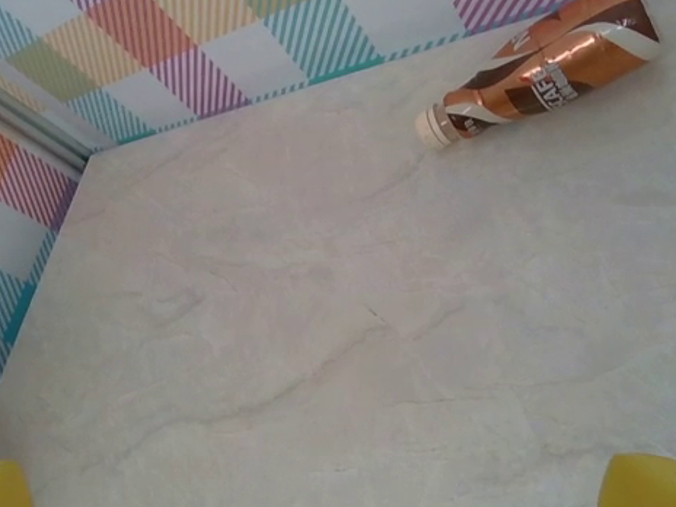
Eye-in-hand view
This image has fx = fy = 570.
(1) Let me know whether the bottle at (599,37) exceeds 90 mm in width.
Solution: no
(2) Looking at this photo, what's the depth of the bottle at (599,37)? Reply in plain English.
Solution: From the lens, the bottle at (599,37) is about 349 mm away.
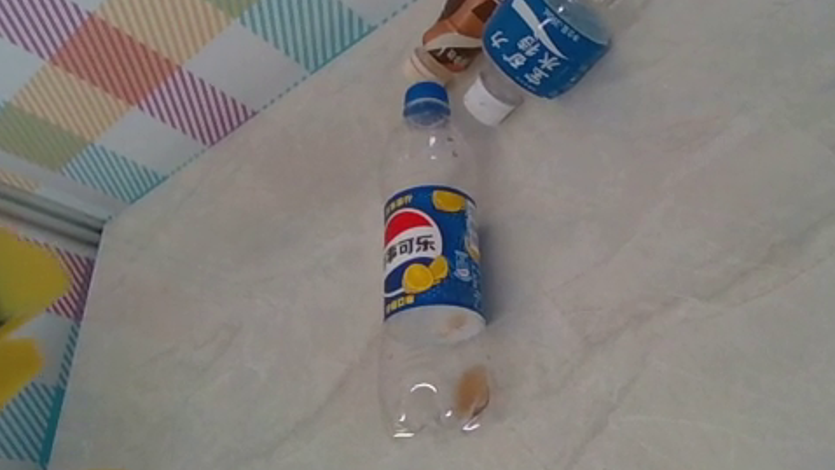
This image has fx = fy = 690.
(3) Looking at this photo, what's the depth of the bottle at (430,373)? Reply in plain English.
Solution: From the lens, the bottle at (430,373) is about 405 mm away.
